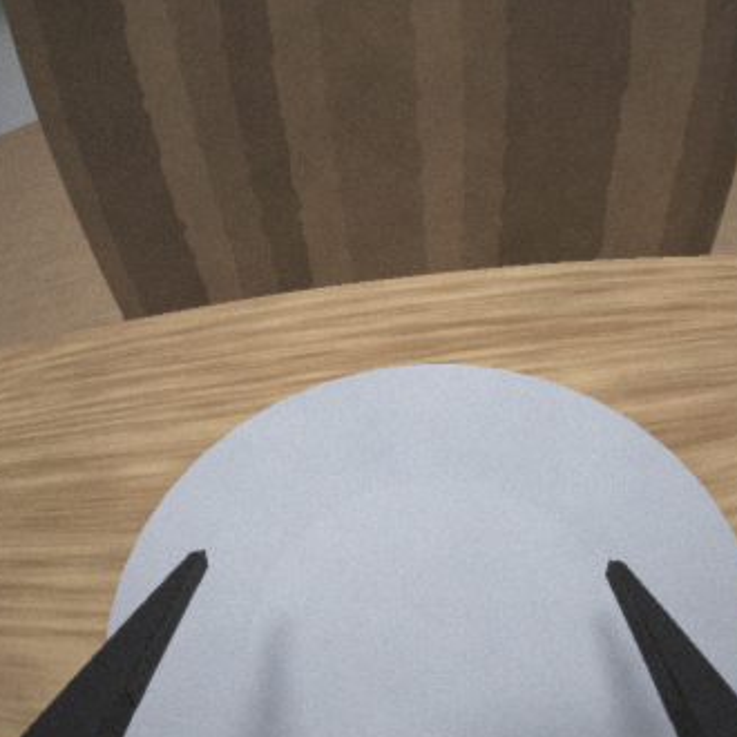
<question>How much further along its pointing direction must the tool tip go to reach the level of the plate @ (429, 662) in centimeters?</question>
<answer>1.0cm.</answer>
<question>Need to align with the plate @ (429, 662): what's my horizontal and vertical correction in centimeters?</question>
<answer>Right by 0.6cm, down by 4.1cm.</answer>
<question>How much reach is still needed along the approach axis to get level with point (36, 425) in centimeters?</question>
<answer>9.5cm.</answer>
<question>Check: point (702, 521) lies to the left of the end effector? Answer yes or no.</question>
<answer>No.</answer>
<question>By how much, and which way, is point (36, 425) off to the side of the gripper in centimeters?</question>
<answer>Left by 17.1cm.</answer>
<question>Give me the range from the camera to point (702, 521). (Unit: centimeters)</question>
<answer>14.2cm.</answer>
